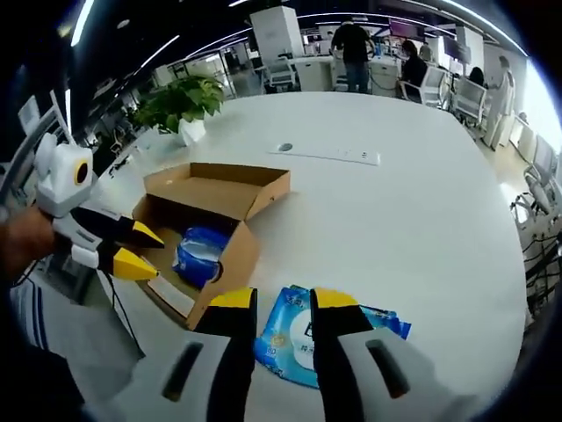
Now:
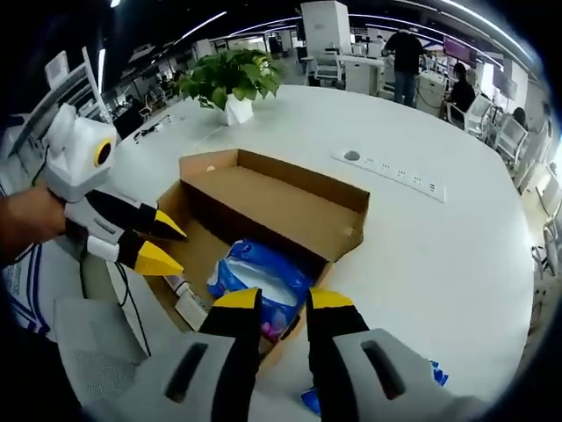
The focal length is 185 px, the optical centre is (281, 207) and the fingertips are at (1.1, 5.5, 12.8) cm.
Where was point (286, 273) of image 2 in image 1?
[219, 241]
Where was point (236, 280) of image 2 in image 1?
[189, 255]
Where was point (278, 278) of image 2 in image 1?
[216, 246]
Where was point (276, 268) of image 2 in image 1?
[213, 239]
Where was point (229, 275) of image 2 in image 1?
[185, 254]
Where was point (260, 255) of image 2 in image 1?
[201, 232]
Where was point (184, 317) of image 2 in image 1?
[161, 296]
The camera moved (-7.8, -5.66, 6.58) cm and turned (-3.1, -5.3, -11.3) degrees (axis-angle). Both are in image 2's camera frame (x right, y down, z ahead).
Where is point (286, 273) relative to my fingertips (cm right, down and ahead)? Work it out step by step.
Same point in image 1: (219, 241)
Lens distortion: small
With the camera's turn undone = (219, 241) rotated by (3.1, 5.3, 11.3) degrees = (234, 219)
Parallax in y = 219 − 273 = -54 px
Pixels from centre = 219 − 207 = 12 px
Depth = (focal length × move down − pixels from centre × move ahead) / parallax = (185 × (-5.66) − 12 × 6.58) / (-54) = (-1047.1 − 78.96) / (-54) = -1126.06 / (-54) = 20.9 cm
Right of the camera ≈ 0.6 cm
Down from the camera ≈ 7.8 cm
Offset = (right, down, depth) − fingertips = (0.6, 7.8, 20.9) − (1.1, 5.5, 12.8) = (-0.5, 2.3, 8.1) cm
Between the fingers? no
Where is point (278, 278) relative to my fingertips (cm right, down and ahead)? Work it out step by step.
Same point in image 1: (216, 246)
Lens distortion: small
With the camera's turn undone = (216, 246) rotated by (3.1, 5.3, 11.3) degrees = (230, 223)
Parallax in y = 223 − 278 = -55 px
Pixels from centre = 223 − 207 = 16 px
Depth = (focal length × move down − pixels from centre × move ahead) / parallax = (185 × (-5.66) − 16 × 6.58) / (-55) = (-1047.1 − 105.28) / (-55) = -1152.38 / (-55) = 21.0 cm
Right of the camera ≈ -0.3 cm
Down from the camera ≈ 8.5 cm
Offset = (right, down, depth) − fingertips = (-0.3, 8.5, 21.0) − (1.1, 5.5, 12.8) = (-1.4, 3.0, 8.2) cm
Between the fingers? no
